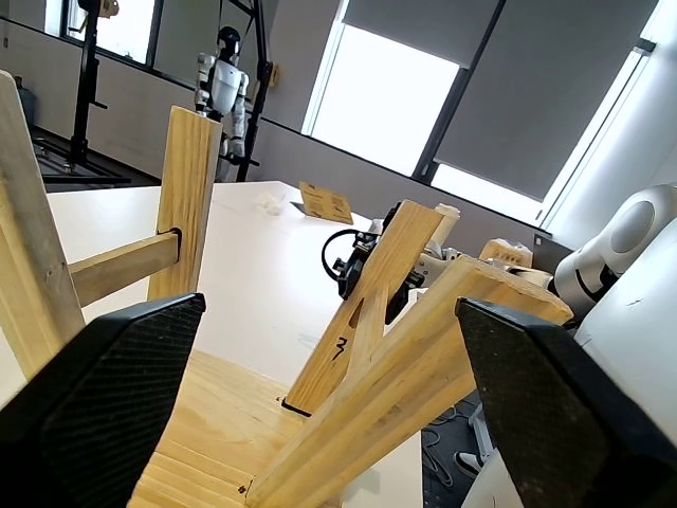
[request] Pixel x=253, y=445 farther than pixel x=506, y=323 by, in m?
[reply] around 0.189 m
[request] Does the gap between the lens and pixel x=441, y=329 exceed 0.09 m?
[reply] yes
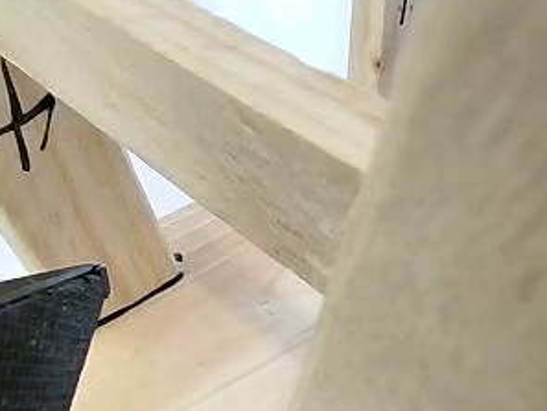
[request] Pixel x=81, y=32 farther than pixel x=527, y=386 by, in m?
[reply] around 0.030 m
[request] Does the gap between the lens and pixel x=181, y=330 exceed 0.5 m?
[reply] no
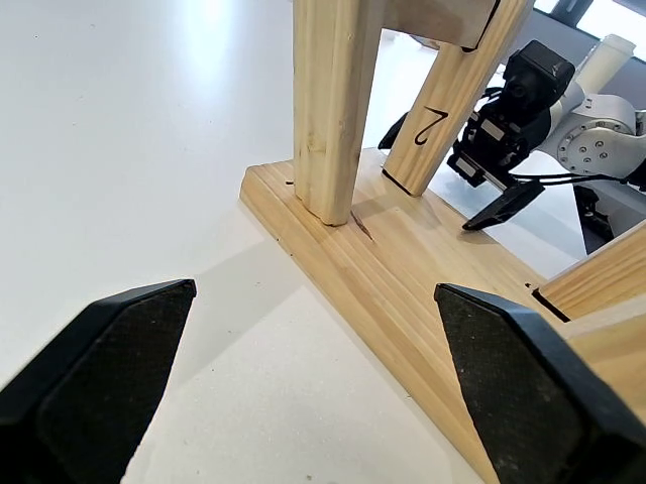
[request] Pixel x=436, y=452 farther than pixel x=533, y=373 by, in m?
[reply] around 0.089 m
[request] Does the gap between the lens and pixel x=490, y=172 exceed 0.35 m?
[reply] no
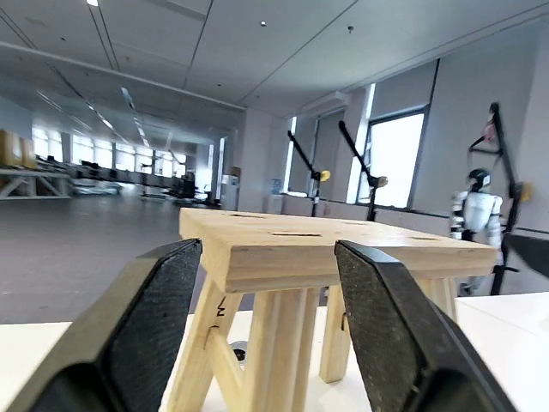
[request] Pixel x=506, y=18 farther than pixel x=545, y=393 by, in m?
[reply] around 1.680 m
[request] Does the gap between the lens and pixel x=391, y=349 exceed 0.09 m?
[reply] no
